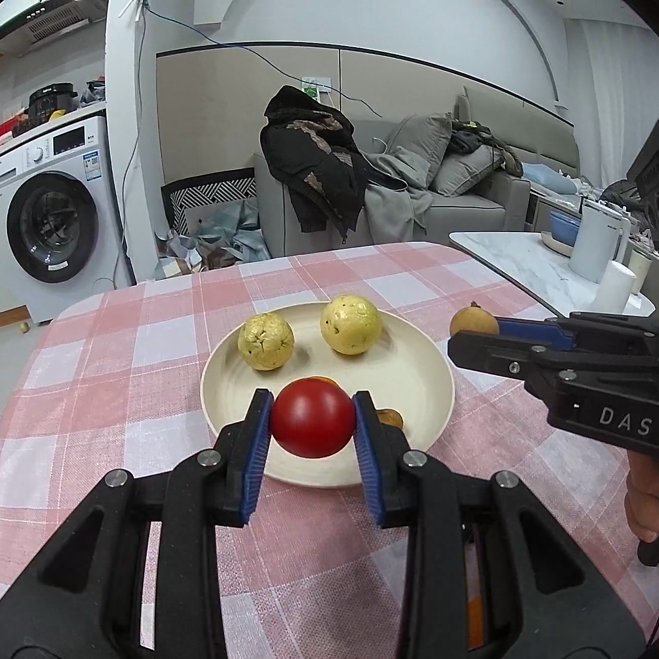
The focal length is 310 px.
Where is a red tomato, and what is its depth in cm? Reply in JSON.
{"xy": [313, 418], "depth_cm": 10.9}
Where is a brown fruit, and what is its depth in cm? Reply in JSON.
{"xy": [473, 322], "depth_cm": 15.6}
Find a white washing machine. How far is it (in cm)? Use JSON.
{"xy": [52, 218], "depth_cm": 103.5}
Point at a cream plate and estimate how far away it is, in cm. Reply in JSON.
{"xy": [229, 386], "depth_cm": 27.0}
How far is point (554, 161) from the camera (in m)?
2.310
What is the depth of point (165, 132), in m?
1.548
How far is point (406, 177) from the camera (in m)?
1.420
